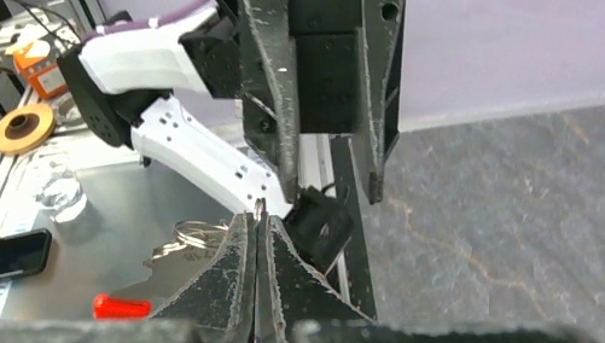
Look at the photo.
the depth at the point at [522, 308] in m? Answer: about 0.605 metres
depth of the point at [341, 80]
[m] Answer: about 0.254 metres
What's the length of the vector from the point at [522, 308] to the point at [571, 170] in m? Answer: about 0.226 metres
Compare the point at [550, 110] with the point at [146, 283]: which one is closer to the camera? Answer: the point at [146, 283]
